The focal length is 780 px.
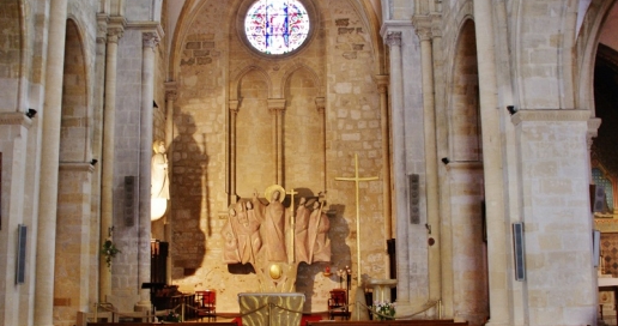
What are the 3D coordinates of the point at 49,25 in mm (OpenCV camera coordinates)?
(-4157, -2199, 12389)

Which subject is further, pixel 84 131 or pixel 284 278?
pixel 284 278

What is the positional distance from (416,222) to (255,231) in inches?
267

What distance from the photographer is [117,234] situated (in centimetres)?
1759

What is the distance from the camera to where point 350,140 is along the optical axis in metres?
24.9

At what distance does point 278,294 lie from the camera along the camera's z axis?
17.3 metres

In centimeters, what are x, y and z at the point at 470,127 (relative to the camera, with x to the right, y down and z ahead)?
(337, -74, 1639)

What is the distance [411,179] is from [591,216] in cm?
636

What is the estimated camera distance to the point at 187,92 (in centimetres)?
2546

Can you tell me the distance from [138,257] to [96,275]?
1.88m

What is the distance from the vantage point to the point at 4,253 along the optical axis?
10.8m

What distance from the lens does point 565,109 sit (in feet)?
39.4

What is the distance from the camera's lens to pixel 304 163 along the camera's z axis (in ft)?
83.8

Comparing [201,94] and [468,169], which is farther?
[201,94]

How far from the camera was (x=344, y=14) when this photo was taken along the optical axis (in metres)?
25.8

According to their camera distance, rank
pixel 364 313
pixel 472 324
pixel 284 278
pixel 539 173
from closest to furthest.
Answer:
pixel 539 173
pixel 472 324
pixel 364 313
pixel 284 278

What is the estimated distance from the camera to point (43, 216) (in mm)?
12115

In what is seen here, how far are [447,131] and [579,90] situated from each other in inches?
114

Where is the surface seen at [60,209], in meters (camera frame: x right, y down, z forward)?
(-4.92, 0.91, 15.19)

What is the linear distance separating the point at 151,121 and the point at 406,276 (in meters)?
7.13

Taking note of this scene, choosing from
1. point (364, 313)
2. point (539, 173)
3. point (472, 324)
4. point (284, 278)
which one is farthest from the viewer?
point (284, 278)

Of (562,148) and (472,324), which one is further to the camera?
(472,324)

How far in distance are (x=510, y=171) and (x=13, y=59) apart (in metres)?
7.77
